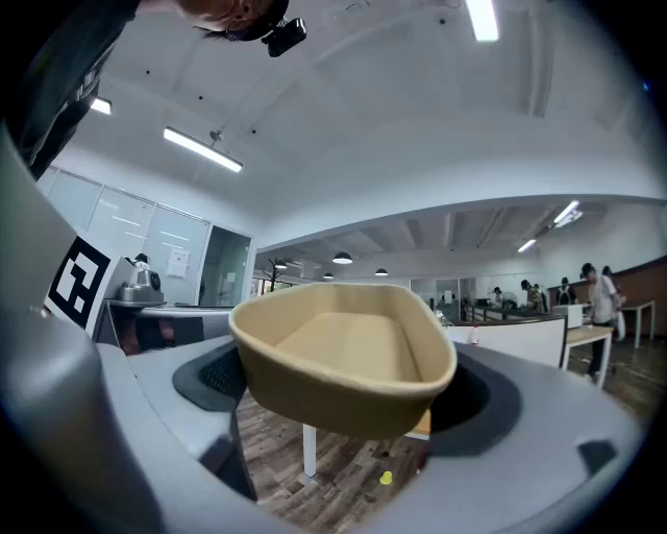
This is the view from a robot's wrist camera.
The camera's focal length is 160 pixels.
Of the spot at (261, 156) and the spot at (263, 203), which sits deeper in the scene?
the spot at (263, 203)

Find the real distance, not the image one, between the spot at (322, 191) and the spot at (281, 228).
109 cm

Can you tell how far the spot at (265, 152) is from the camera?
243 cm

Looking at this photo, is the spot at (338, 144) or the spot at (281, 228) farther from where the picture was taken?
the spot at (281, 228)

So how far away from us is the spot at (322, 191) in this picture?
250 cm

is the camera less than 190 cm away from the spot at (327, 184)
no

